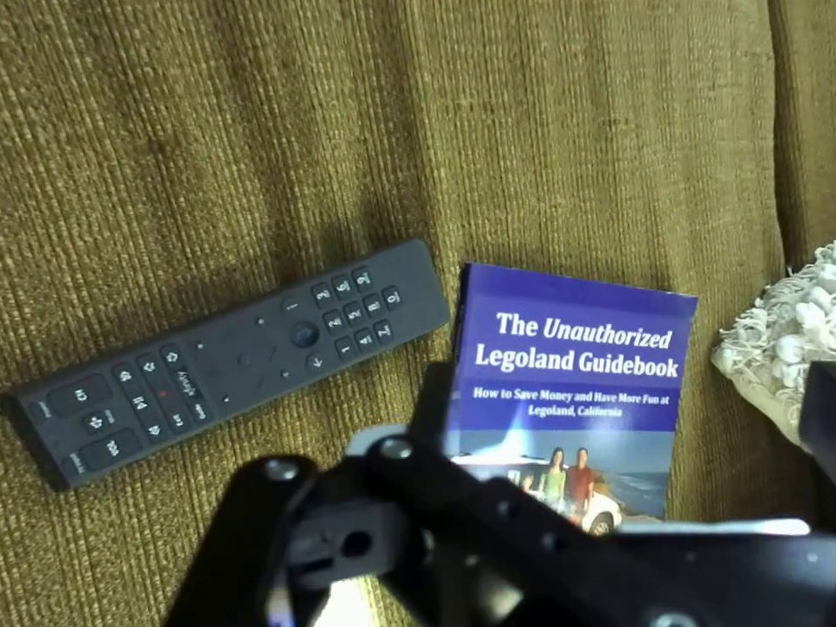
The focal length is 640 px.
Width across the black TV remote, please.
It measures about 4.3 cm.
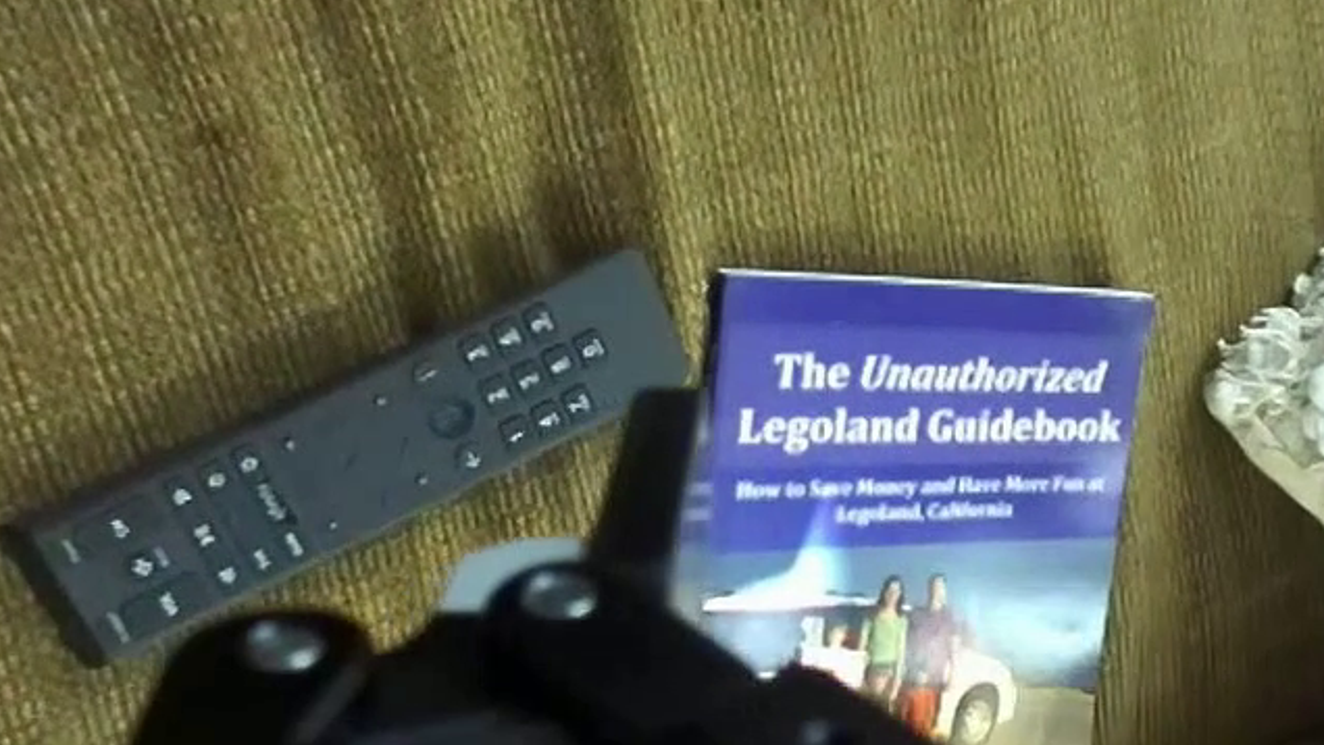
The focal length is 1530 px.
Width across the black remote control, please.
It measures about 4.2 cm.
